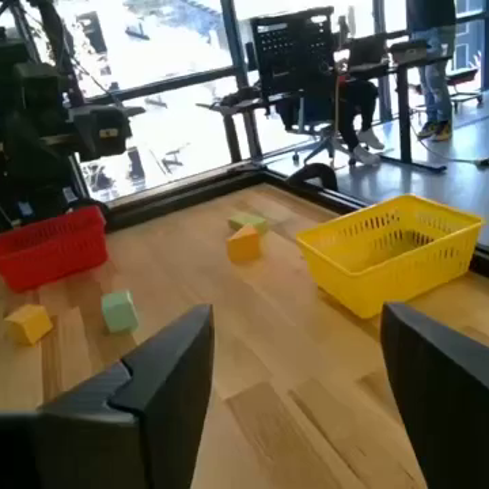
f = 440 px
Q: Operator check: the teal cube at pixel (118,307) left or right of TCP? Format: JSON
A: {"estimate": "left"}
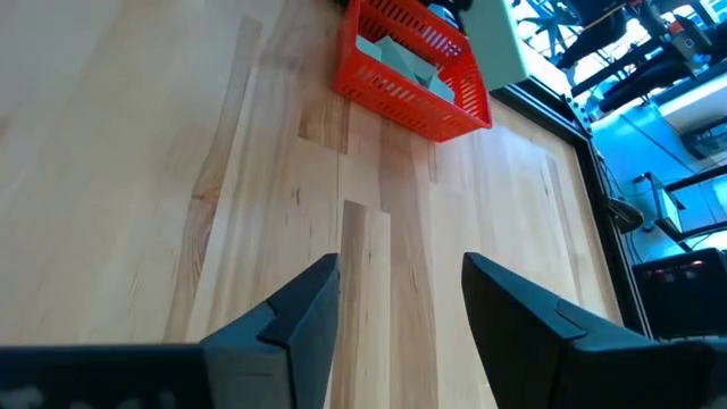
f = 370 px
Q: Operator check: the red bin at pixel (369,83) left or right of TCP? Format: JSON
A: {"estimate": "left"}
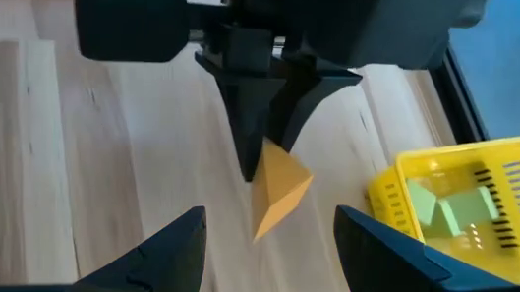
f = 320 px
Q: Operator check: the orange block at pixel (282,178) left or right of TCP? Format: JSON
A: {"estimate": "right"}
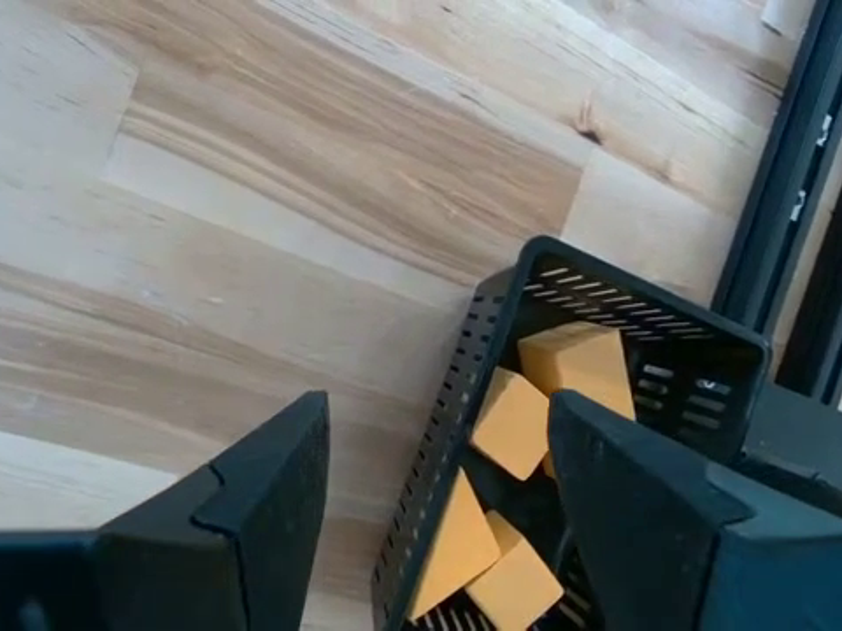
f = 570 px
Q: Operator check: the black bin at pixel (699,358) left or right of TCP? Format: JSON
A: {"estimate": "right"}
